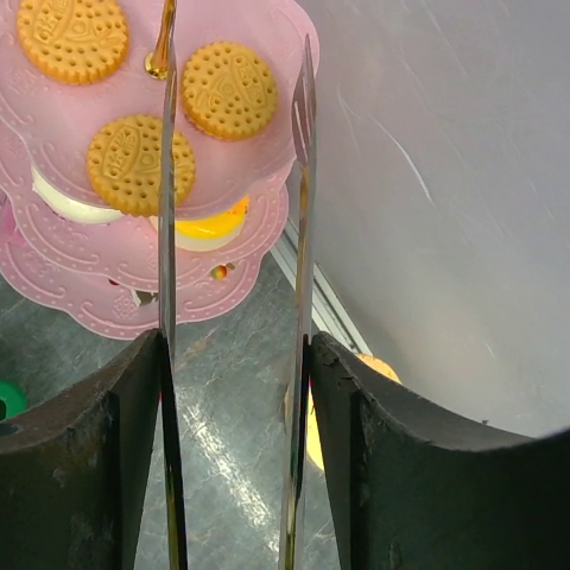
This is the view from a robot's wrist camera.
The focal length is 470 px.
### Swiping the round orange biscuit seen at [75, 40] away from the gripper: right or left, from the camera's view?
left

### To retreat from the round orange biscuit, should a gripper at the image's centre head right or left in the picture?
right

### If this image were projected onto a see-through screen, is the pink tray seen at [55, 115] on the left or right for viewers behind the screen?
right

